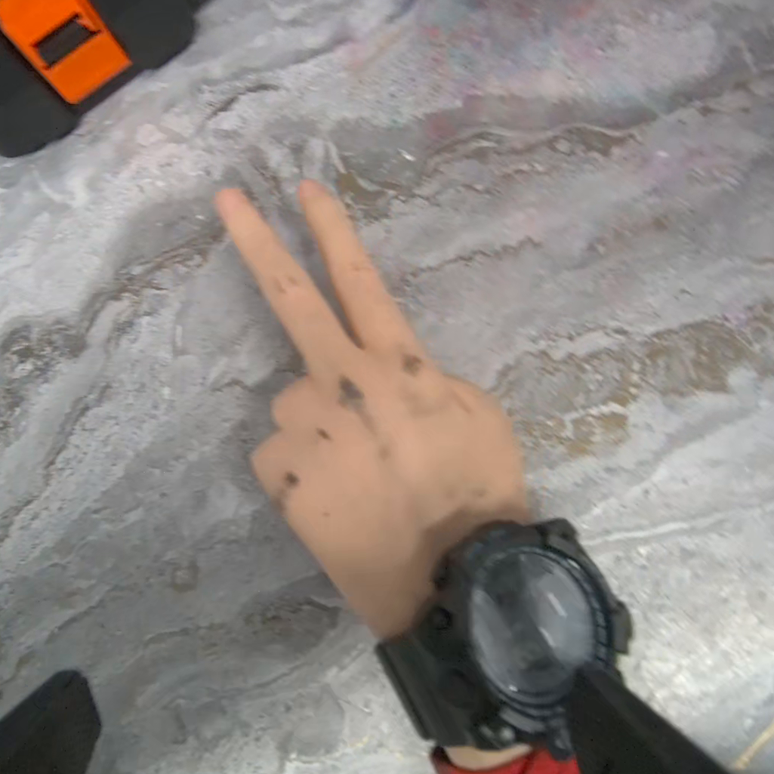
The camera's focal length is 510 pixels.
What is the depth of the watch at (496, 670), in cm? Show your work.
True span: about 6.4 cm
Endpoints: (437, 745), (588, 557)
Apparent span = sqrt((588 - 437)^2 + (745 - 557)^2) = 241 px
Distance from the camera = focal length * true span / apparent span = 510 * 6.4 / 241 = 13.5 cm
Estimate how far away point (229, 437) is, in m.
0.224
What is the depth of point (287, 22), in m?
0.249
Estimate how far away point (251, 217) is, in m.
0.186
